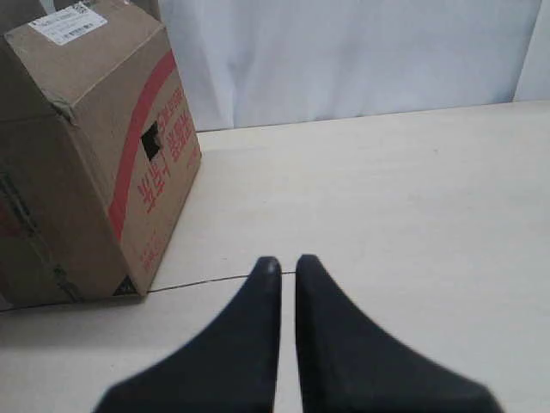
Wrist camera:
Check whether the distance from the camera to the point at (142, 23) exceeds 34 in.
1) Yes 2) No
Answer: 2) No
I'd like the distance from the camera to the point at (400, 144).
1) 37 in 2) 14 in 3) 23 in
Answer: 3) 23 in
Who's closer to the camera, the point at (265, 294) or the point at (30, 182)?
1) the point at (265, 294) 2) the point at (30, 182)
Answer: 1) the point at (265, 294)
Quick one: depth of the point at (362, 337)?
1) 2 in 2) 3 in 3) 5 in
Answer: 2) 3 in
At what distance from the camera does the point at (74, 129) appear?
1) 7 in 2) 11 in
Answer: 2) 11 in
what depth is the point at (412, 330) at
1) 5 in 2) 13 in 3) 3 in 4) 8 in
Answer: 2) 13 in
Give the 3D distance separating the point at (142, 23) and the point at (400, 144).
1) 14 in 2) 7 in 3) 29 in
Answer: 1) 14 in
